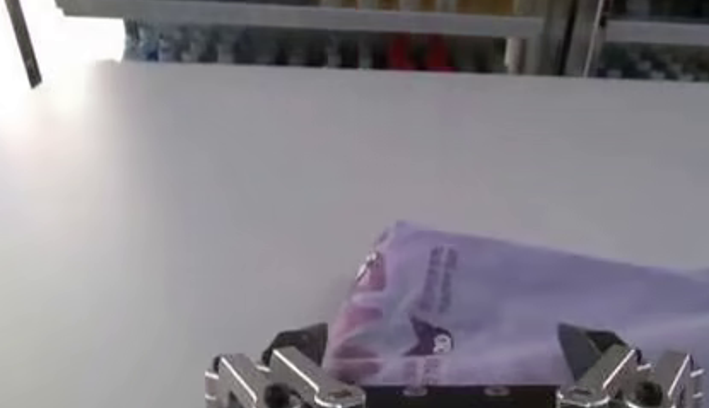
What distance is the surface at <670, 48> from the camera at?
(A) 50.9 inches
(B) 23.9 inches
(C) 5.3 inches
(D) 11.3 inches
(A) 50.9 inches
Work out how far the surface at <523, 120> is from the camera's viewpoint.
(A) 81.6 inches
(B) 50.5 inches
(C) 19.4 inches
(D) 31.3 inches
(C) 19.4 inches
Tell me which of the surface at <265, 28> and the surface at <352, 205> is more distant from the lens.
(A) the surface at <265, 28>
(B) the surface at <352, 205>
(A) the surface at <265, 28>
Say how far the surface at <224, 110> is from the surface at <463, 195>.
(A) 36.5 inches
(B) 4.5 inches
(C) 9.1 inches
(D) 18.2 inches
(C) 9.1 inches
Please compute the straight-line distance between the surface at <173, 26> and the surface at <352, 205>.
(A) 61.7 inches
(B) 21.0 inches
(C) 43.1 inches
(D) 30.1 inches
(C) 43.1 inches
